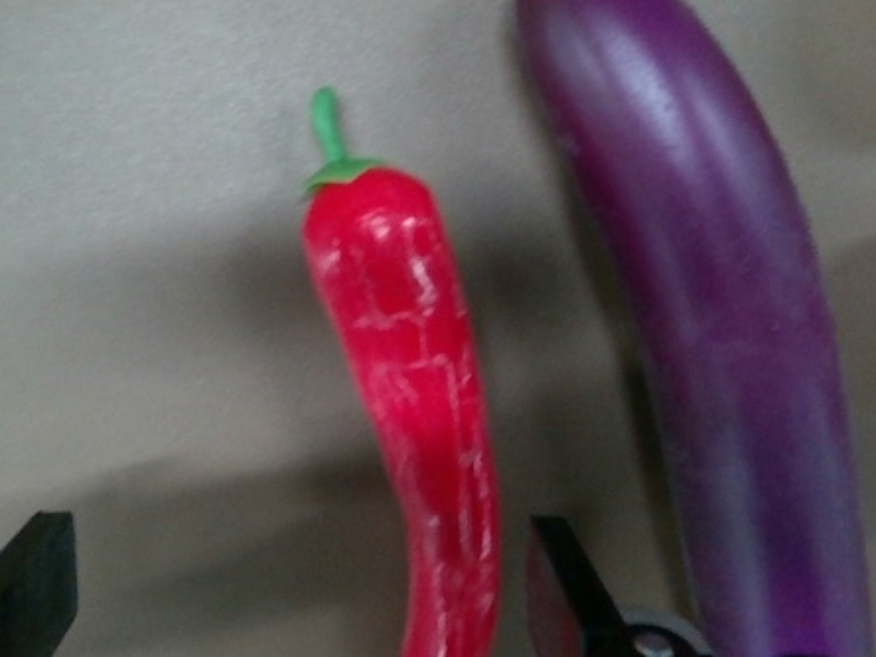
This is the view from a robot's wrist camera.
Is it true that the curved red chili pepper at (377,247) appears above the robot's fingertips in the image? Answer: Yes.
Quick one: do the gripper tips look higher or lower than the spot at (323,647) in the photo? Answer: The gripper tips are higher in the photo.
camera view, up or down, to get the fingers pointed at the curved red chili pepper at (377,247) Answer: Up, in the camera frame.
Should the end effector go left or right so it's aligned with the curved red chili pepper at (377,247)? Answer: From what I can see, right.
